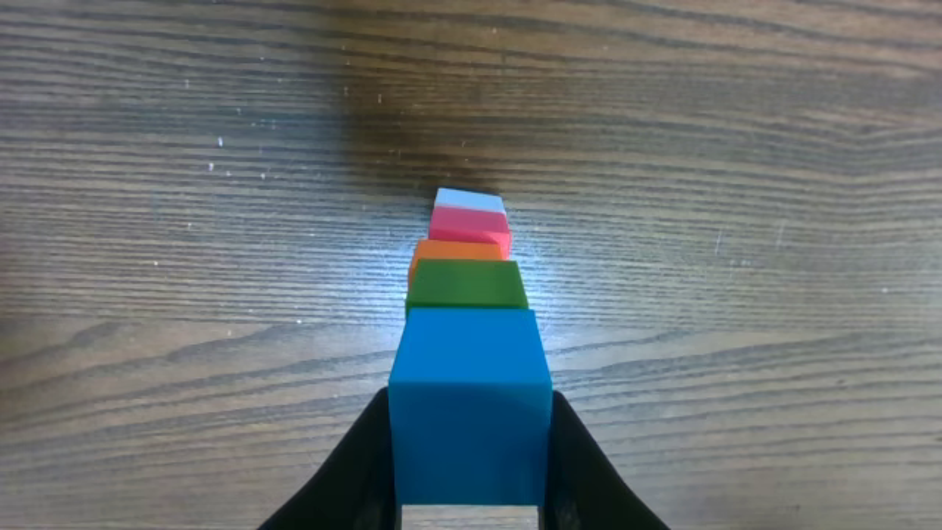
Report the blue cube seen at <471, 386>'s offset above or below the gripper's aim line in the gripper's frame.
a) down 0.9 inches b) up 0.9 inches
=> b
